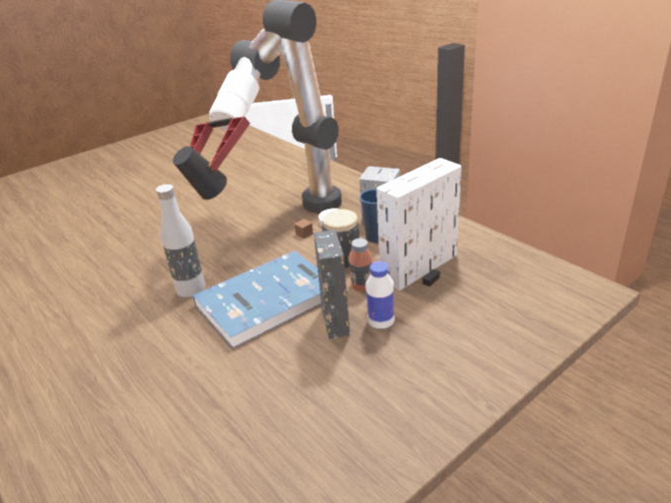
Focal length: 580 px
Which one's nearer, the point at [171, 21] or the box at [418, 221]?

The box at [418, 221].

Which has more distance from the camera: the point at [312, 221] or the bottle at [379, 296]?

The point at [312, 221].

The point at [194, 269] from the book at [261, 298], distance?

Approximately 15.5 centimetres.

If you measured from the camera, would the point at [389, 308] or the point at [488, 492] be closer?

The point at [389, 308].

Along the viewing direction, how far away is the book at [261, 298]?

Approximately 110.6 centimetres.

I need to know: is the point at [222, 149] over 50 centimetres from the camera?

Yes.

